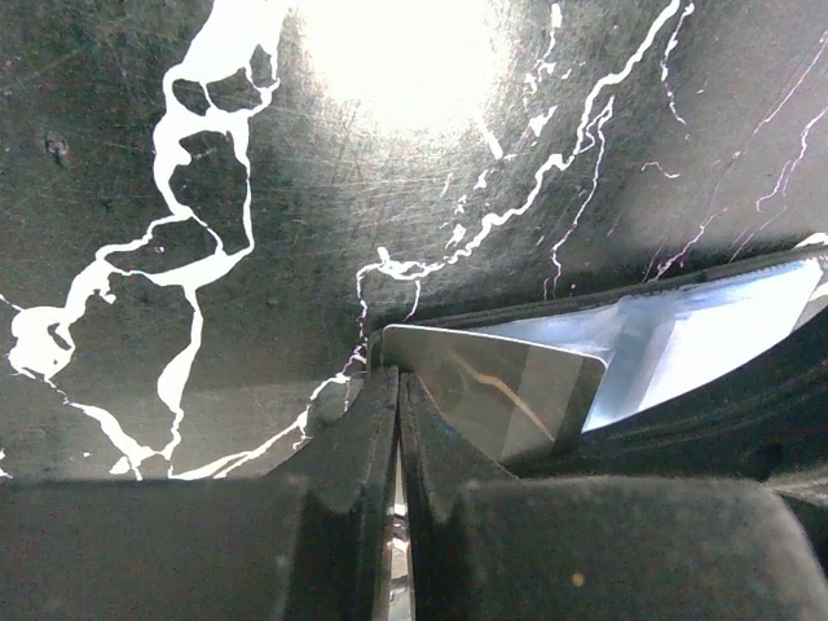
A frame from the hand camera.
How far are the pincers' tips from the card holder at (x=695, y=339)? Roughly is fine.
0.10 metres
